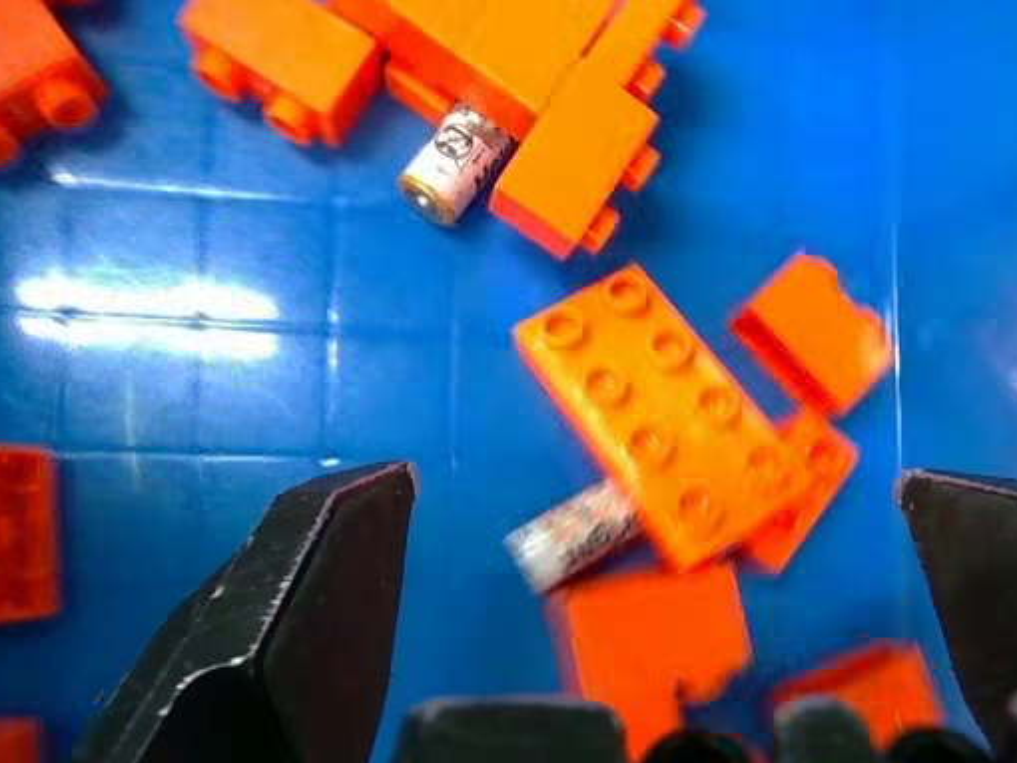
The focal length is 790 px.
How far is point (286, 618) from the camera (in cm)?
6.2
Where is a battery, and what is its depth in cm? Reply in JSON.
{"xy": [465, 150], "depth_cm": 14.2}
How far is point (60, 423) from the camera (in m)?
0.132
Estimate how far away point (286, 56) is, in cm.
13.5
